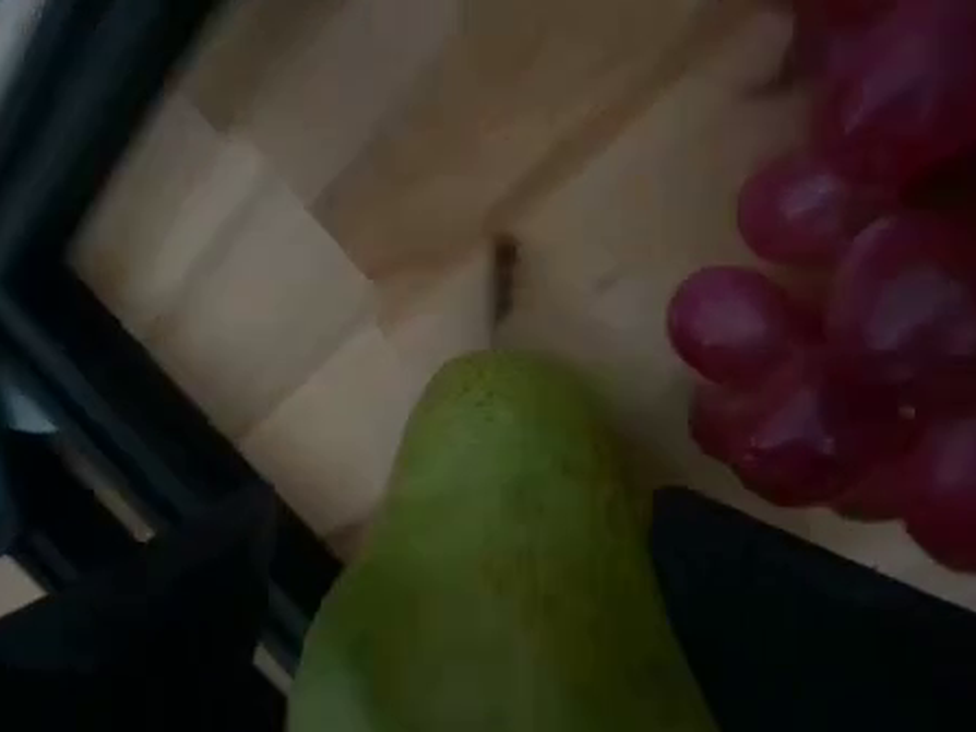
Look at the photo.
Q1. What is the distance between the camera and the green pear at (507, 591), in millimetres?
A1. 92 mm

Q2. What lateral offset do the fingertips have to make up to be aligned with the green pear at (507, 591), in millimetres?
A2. 2 mm to the right

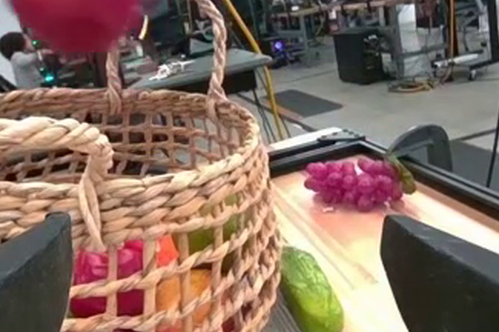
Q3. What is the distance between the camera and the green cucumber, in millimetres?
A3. 403 mm

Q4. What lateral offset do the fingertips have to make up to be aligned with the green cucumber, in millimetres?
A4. 89 mm to the right

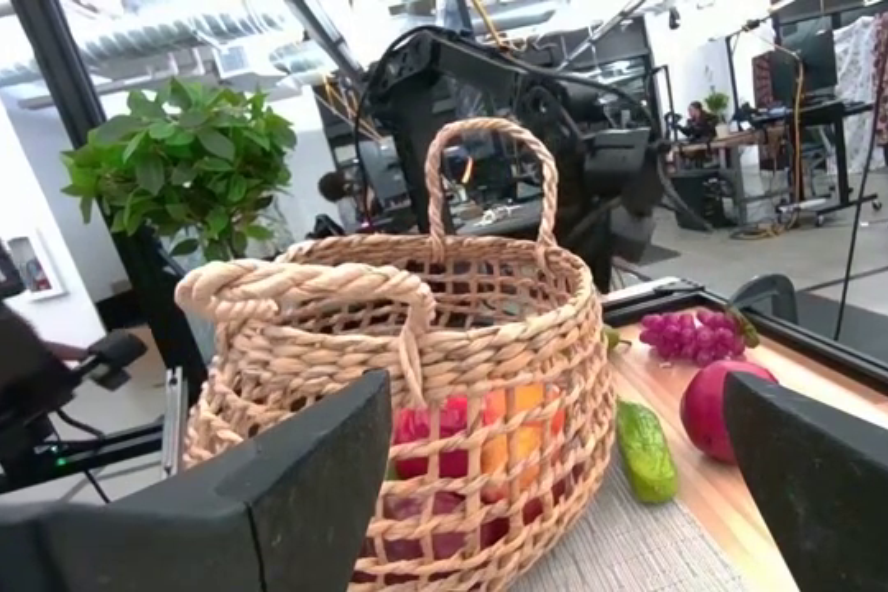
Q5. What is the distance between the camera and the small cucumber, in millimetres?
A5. 402 mm

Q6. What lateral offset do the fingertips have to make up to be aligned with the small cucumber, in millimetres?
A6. 87 mm to the right

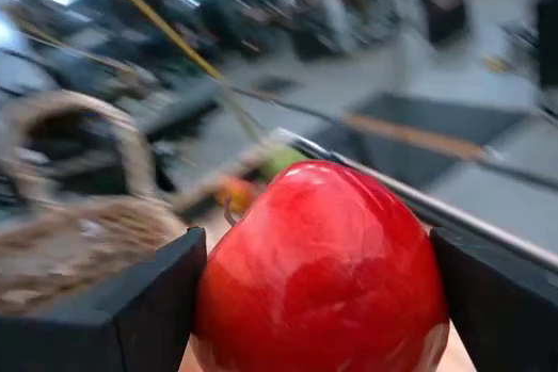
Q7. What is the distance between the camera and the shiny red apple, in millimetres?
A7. 79 mm

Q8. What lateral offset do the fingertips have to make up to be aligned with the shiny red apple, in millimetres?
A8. 4 mm to the left

